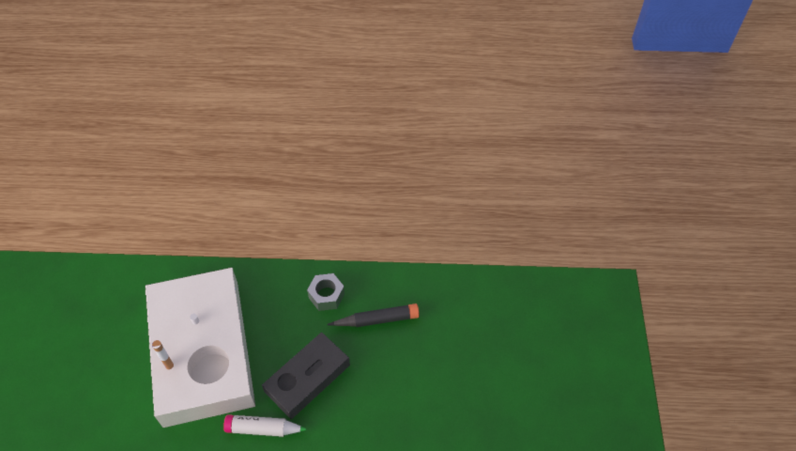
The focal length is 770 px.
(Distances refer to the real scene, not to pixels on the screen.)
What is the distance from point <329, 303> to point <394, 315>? 7.9 centimeters.
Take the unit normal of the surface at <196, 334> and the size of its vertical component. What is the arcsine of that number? 90 deg.
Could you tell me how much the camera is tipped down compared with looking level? 56 deg.
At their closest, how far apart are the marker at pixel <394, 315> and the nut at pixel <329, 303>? 1.9 centimeters.
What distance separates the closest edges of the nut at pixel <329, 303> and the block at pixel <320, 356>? 3.9 centimeters.
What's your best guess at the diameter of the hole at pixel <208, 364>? 4.6 centimeters.
